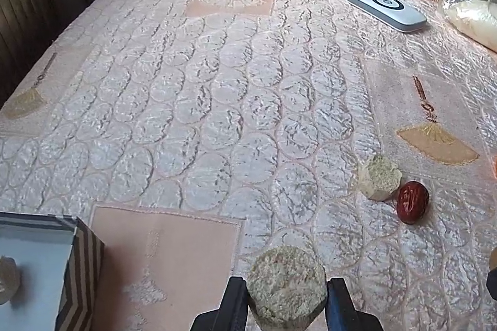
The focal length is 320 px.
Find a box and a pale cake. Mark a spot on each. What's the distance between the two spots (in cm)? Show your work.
Box: at (76, 289), depth: about 13.8 cm
Pale cake: at (287, 296), depth: about 11.3 cm
Gap across the image: about 10.8 cm
Depth gap = 13.8 - 11.3 = 2.5 cm
Total distance = sqrt(gap across the image^2 + depth gap^2) = sqrt(10.8^2 + 2.5^2) = 11.1 cm
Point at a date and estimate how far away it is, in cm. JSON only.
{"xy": [411, 202], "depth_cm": 18.9}
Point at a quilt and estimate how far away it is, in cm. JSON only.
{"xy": [193, 121], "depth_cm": 22.6}
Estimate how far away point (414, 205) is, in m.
0.19
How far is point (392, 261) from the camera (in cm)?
18.5
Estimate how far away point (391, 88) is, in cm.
26.4
